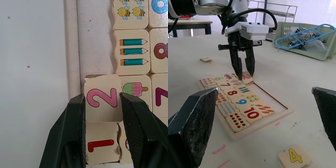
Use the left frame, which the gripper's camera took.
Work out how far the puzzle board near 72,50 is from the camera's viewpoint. Approx. 11.4cm
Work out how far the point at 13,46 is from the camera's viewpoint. Approx. 11.6cm
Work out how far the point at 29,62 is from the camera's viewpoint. Approx. 11.6cm
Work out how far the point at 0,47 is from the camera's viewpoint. Approx. 11.6cm
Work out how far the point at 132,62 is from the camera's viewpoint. Approx. 10.9cm
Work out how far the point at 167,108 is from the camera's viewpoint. Approx. 10.9cm
